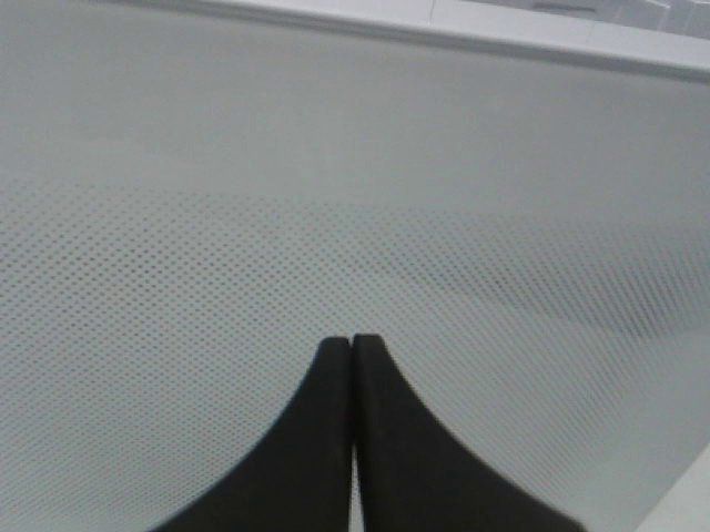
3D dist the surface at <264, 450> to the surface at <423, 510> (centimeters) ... 2.6
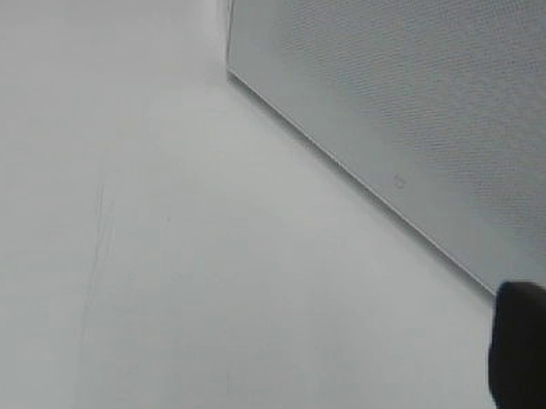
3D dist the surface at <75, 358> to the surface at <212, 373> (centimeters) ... 7.8
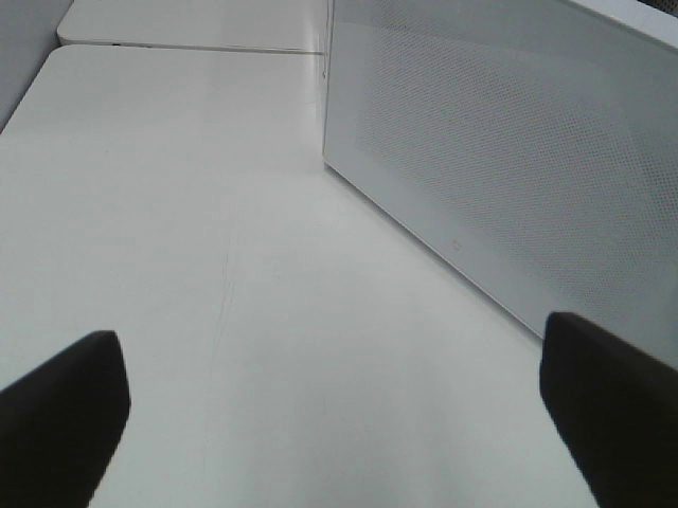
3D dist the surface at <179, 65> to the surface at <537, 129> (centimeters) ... 51.1
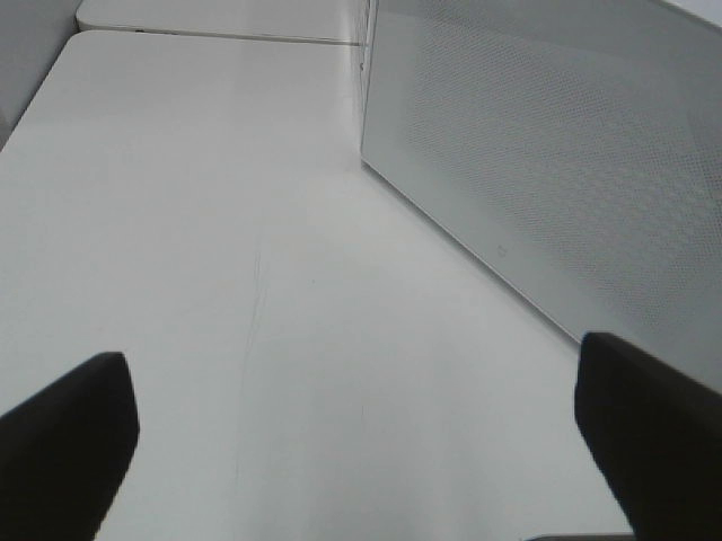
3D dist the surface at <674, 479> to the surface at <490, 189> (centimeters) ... 35.1
